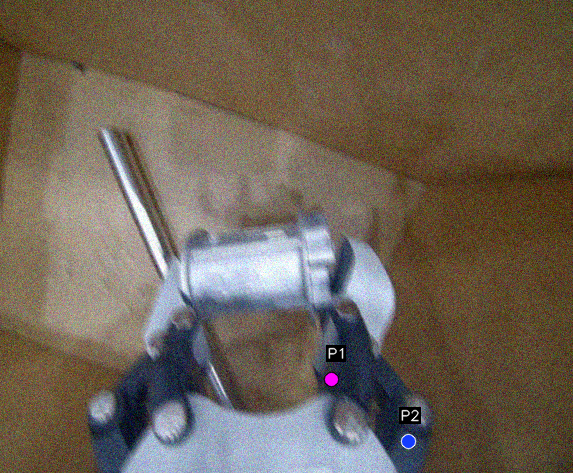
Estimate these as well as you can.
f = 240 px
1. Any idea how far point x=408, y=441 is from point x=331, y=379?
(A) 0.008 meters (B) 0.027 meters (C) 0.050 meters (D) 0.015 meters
B
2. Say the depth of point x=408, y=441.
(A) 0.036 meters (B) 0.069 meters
B
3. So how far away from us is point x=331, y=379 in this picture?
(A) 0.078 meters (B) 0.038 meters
A
